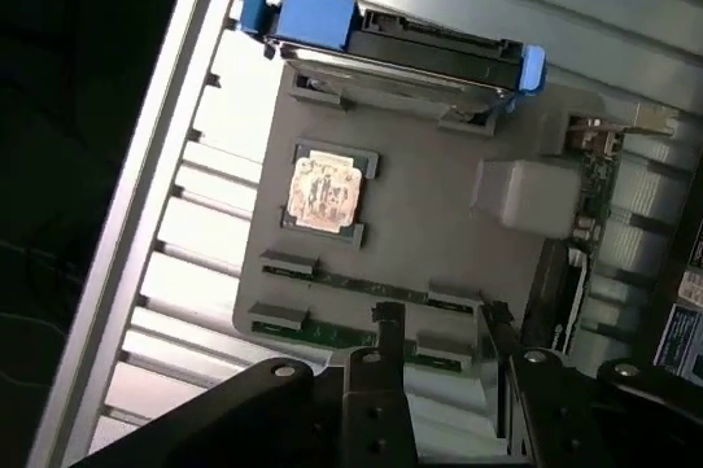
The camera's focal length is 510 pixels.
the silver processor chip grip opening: 1.7 inches.
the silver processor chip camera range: 12.9 inches.
